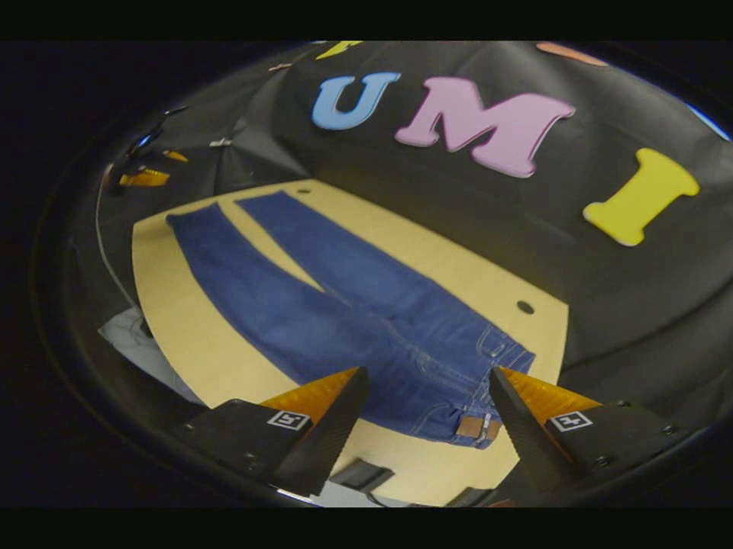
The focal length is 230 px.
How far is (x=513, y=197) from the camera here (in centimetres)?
40.9

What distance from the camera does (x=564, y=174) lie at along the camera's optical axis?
0.936 ft

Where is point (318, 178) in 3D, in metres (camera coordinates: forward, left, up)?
(0.826, 0.210, 0.430)

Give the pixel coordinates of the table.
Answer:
[178,343]

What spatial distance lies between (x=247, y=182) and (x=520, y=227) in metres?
1.047

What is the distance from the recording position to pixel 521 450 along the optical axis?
0.174 ft

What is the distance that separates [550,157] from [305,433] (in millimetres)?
569

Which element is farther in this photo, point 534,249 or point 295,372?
point 534,249

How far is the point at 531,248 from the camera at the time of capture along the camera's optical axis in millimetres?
442

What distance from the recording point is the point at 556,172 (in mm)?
299

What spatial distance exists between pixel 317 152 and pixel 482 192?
61.3 cm

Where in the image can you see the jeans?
(340, 304)

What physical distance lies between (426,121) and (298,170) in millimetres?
550

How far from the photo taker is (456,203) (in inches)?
20.83

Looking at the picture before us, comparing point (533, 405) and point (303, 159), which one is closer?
point (533, 405)

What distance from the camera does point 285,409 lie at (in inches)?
3.40

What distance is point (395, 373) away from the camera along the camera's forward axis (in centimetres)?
28.8

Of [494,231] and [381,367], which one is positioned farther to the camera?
[494,231]

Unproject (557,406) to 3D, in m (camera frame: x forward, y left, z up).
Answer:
(0.059, -0.085, -0.070)
